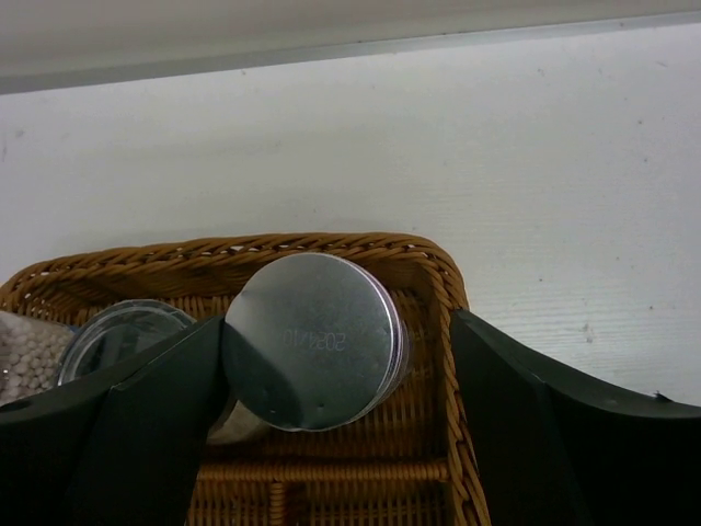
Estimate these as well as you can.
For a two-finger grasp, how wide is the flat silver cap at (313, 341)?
57 millimeters
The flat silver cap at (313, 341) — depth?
133 millimeters
